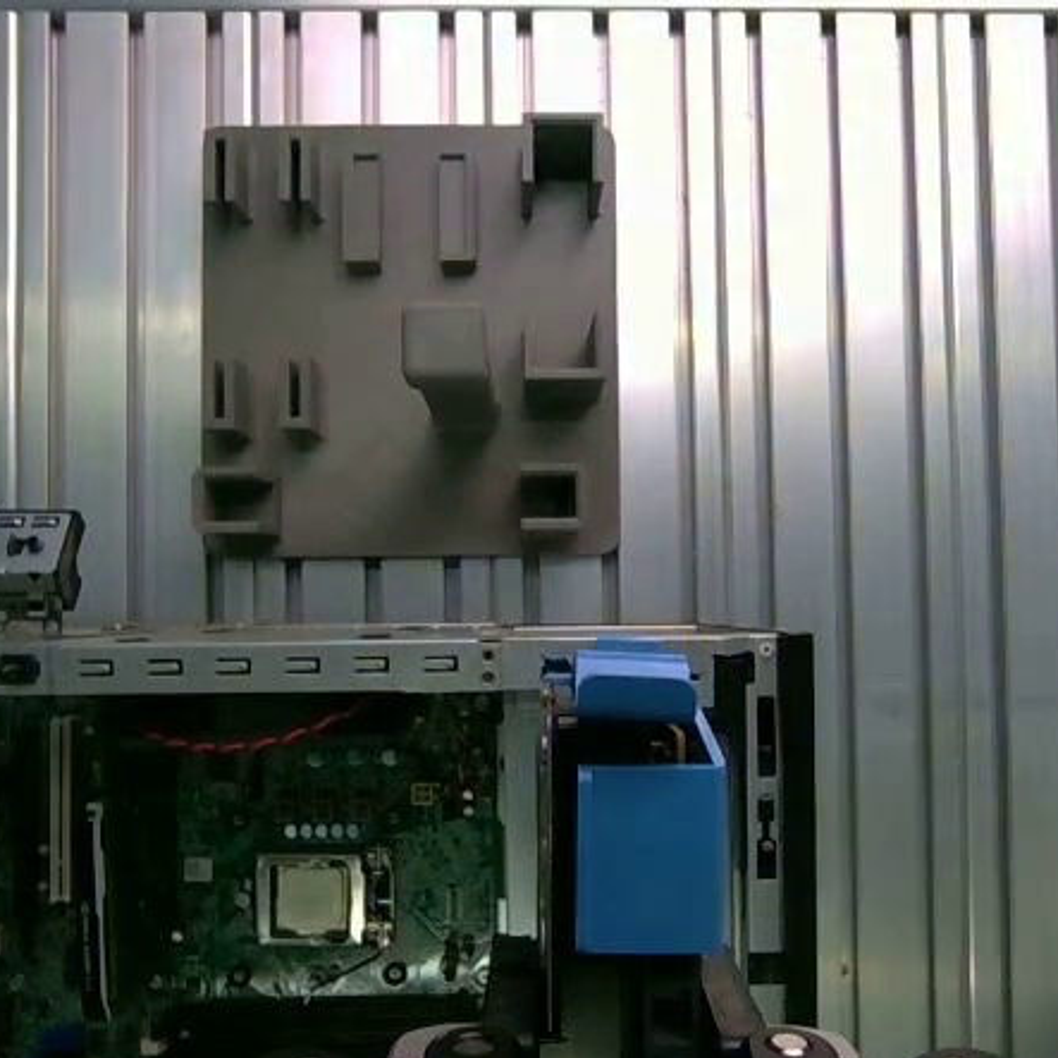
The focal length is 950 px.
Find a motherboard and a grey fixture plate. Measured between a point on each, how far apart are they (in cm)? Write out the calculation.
Motherboard: pixel (254, 872), depth ≈ 45.0 cm
Grey fixture plate: pixel (411, 280), depth ≈ 46.8 cm
Gap in the image plane ≈ 29.8 cm
Depth gap = 46.8 - 45.0 = 1.8 cm
Straight-line distance = sqrt(gap in the image plane^2 + depth gap^2) = sqrt(29.8^2 + 1.8^2) = 29.9 cm
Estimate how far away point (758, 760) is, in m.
0.31
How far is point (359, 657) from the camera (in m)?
0.30
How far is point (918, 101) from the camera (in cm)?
49.2
